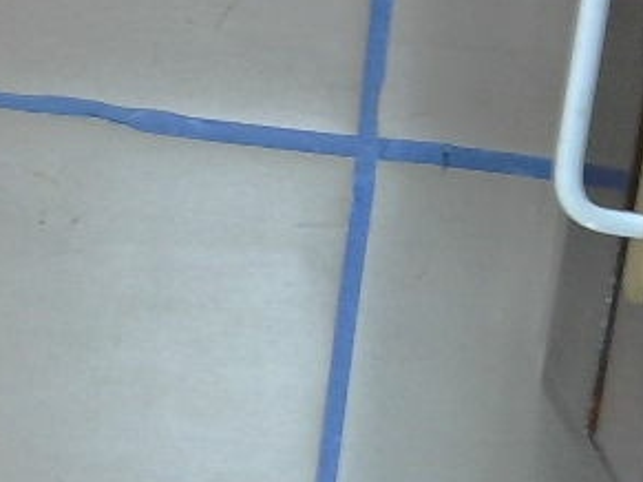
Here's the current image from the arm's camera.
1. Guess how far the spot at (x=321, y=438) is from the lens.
0.495 meters
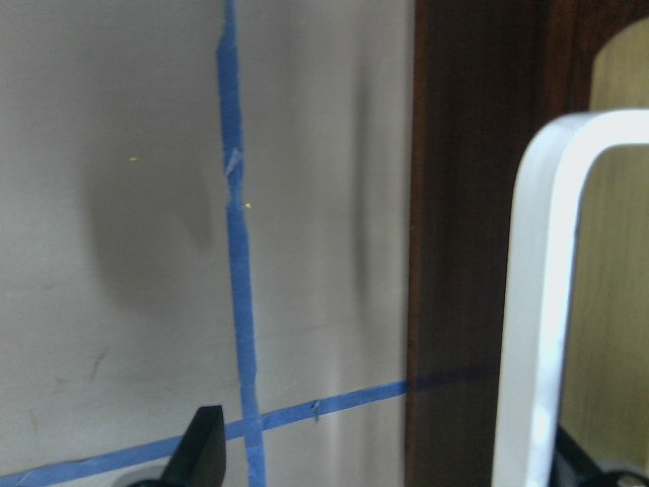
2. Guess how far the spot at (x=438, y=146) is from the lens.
0.256 meters
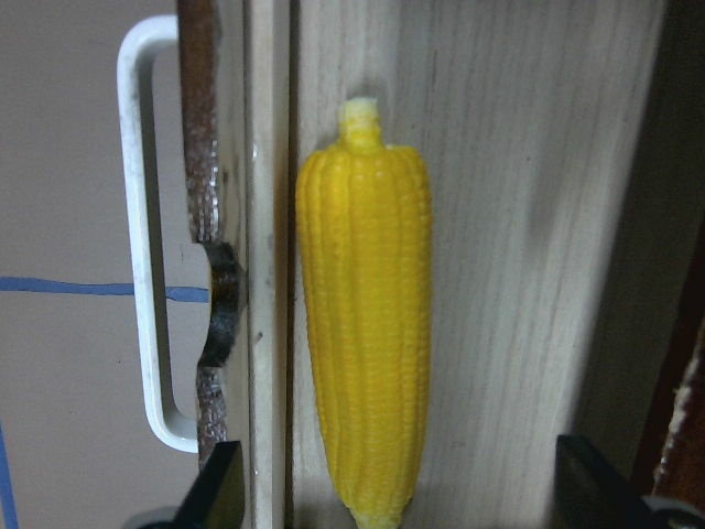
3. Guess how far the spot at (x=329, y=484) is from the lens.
0.219 meters
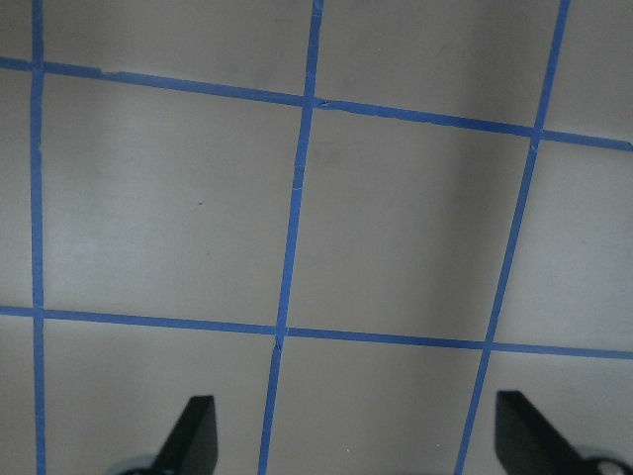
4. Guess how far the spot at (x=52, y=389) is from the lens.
0.482 meters
